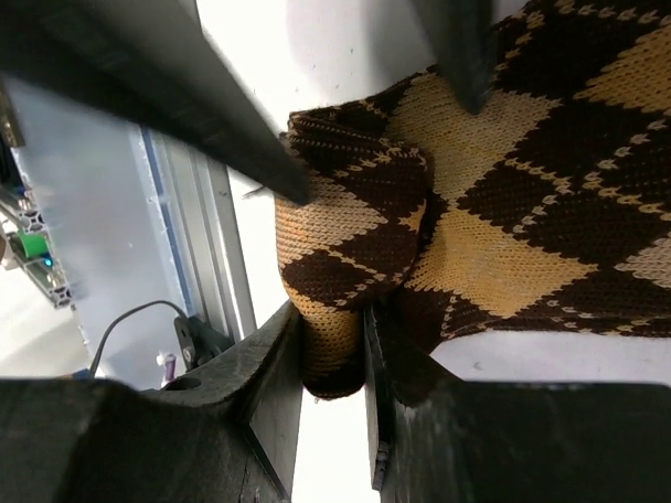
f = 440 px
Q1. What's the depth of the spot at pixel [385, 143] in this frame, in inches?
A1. About 4.3 inches from the camera.

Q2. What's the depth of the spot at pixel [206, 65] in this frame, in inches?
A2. About 3.5 inches from the camera.

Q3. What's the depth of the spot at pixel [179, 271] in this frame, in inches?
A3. About 11.6 inches from the camera.

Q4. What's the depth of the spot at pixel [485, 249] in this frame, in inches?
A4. About 4.3 inches from the camera.

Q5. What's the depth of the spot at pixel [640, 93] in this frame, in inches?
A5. About 3.2 inches from the camera.

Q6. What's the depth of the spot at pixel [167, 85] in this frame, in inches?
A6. About 2.6 inches from the camera.

